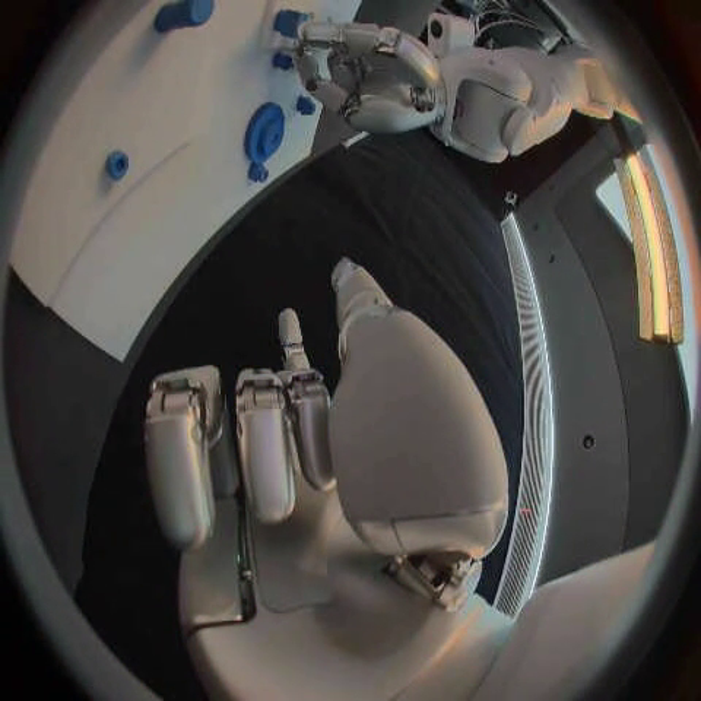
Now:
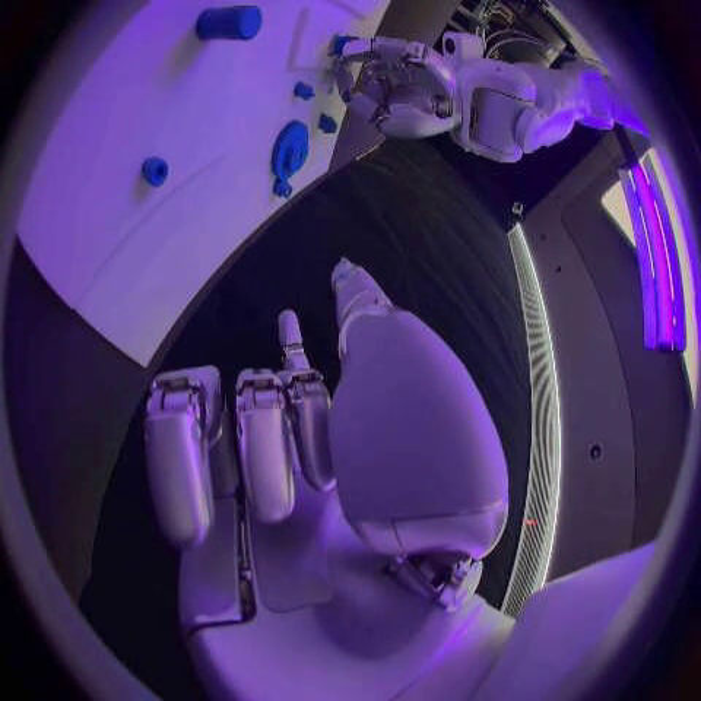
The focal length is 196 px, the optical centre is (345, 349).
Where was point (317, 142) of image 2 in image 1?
[295, 125]
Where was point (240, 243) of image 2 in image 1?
[215, 230]
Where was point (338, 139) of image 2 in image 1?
[319, 122]
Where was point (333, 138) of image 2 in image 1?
[314, 120]
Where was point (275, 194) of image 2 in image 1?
[250, 180]
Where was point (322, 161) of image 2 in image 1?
[301, 145]
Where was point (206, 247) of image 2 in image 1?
[179, 236]
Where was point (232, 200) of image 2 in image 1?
[204, 187]
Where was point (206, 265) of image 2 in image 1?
[180, 253]
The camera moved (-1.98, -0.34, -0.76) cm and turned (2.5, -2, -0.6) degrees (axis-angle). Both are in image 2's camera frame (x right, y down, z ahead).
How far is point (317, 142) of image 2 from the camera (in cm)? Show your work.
Same point in image 1: (295, 125)
Lens distortion: too large to triangulate
Estimated depth ≈ 23.1 cm
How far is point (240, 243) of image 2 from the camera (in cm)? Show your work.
Same point in image 1: (215, 230)
Lens distortion: too large to triangulate
Estimated depth ≈ 21.7 cm
